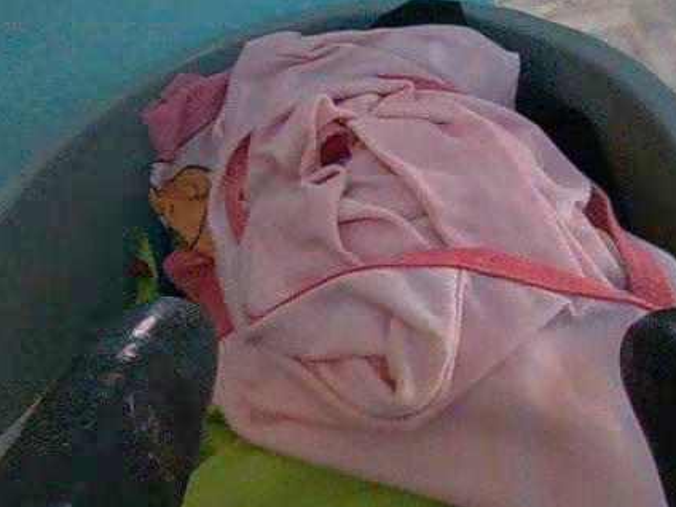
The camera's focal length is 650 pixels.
the point at column 348, row 193 z distance from camera (cm)	21
nearest to cam (the point at column 187, row 431|the point at column 3, row 2)	point at column 187, row 431
the point at column 11, row 251 camera depth (cm)	32
the point at column 176, row 289 depth estimate (cm)	36
nearer item, the point at column 67, row 32 vs the point at column 555, row 24	point at column 555, row 24
3D dist the point at column 3, row 2 to the point at column 11, row 251 (cm)	13
